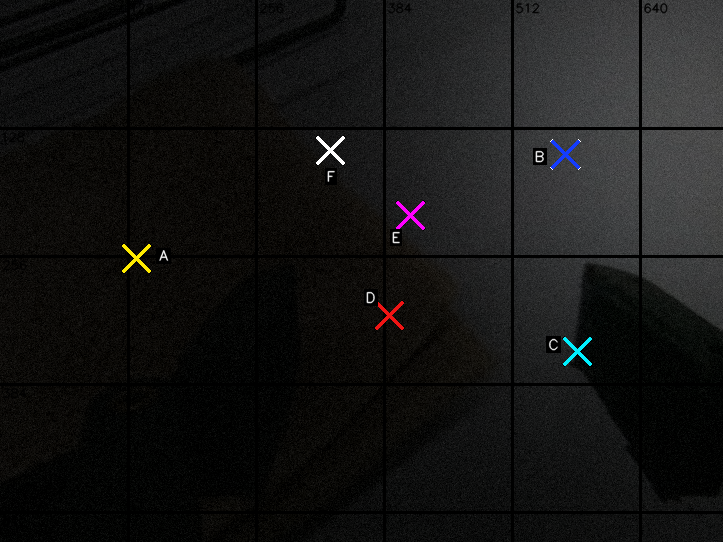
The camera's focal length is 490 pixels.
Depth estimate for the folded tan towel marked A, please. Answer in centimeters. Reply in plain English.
Close to 13.6 cm.
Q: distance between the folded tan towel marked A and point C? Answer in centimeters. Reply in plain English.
I get 11.4 cm.
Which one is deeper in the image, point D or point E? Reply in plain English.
Farther: point E
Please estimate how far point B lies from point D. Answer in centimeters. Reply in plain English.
~9.4 cm
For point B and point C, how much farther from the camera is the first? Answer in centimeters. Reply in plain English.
6.8 cm.
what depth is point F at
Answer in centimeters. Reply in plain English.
Maybe 17.2 cm.
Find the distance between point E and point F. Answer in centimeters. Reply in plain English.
Straight line: 3.8 cm.
